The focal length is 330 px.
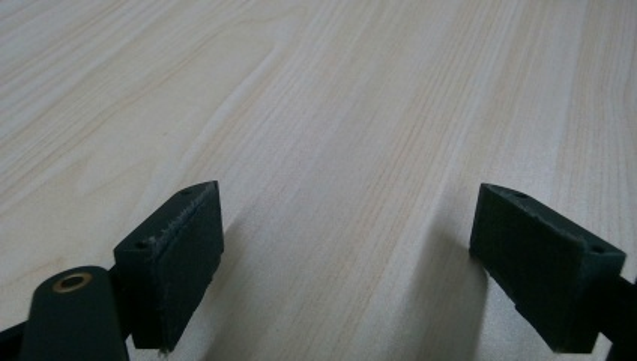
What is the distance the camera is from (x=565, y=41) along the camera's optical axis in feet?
0.496

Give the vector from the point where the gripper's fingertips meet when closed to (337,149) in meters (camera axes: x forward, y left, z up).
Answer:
(0.007, 0.003, 0.019)

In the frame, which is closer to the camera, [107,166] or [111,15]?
[107,166]

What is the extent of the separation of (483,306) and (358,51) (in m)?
0.112

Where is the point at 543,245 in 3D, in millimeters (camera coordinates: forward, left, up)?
(68, -47, -14)

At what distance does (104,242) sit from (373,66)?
0.398 ft

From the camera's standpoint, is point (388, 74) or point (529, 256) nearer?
point (529, 256)

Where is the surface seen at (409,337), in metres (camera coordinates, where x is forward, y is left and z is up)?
(0.091, -0.025, -0.044)

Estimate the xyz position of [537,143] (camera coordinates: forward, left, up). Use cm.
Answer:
(12.3, -8.3, 1.4)

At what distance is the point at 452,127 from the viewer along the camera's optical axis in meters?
0.126

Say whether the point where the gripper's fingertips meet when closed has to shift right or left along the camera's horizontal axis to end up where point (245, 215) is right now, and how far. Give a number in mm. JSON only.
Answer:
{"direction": "left", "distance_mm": 34}

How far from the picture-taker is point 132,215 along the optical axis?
107mm

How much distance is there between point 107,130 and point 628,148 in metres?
0.198

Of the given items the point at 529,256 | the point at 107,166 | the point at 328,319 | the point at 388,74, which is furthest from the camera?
the point at 388,74

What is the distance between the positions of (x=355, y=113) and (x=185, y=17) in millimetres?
99

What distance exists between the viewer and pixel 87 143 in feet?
0.396

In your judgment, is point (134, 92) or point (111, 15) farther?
point (111, 15)

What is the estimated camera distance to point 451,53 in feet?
0.481

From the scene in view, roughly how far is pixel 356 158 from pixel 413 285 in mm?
47

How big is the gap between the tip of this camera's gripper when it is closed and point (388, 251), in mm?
22

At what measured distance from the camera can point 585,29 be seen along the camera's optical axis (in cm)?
15.5

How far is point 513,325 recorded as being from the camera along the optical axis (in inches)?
3.64

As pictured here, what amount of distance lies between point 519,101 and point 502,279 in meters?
0.086

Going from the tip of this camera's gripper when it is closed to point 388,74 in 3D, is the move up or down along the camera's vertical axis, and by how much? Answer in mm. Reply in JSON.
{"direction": "up", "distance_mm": 53}

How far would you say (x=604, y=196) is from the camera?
0.368 ft

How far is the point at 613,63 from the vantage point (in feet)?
0.470

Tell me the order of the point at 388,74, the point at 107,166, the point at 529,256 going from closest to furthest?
the point at 529,256 → the point at 107,166 → the point at 388,74
